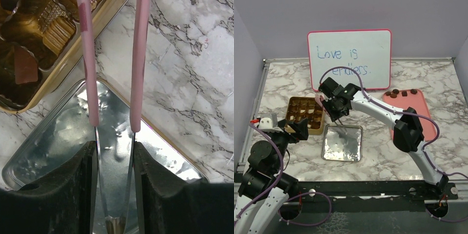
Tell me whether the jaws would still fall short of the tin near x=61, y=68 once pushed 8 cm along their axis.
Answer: no
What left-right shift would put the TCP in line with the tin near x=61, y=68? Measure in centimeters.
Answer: 4 cm left
